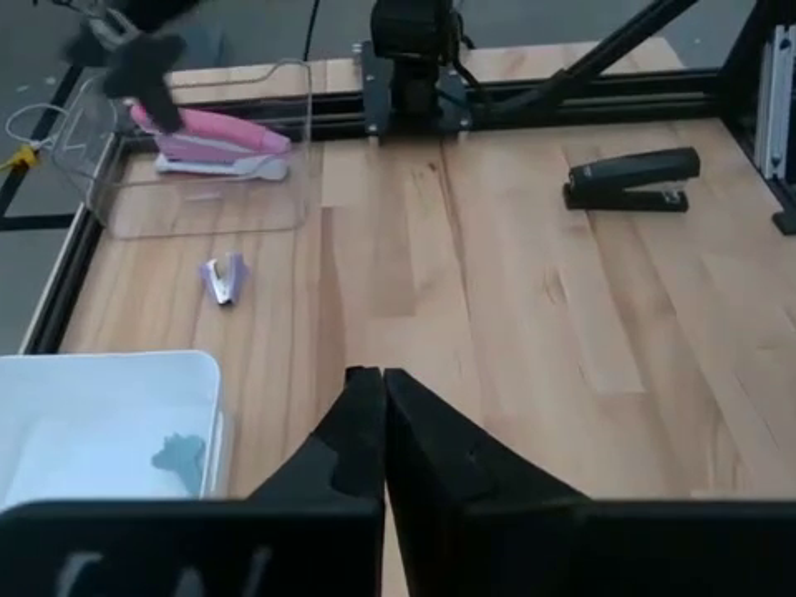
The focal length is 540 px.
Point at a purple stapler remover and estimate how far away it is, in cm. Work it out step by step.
Position in the image: (223, 279)
Edge pixels: (208, 288), (247, 269)
Span in pixels = sqrt((247 - 208)^2 + (288 - 269)^2) = 43 px
True span: about 4.2 cm
Depth = focal length * true span / span in pixels = 540 * 4.2 / 43 = 52.7 cm
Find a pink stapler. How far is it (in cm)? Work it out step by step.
Position in the image: (223, 146)
Edge pixels: (157, 139), (289, 150)
Span in pixels = sqrt((289 - 157)^2 + (150 - 139)^2) = 132 px
True span: about 15.2 cm
Depth = focal length * true span / span in pixels = 540 * 15.2 / 132 = 62.2 cm
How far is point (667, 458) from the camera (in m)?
0.40
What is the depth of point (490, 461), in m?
0.07
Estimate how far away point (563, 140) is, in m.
0.63
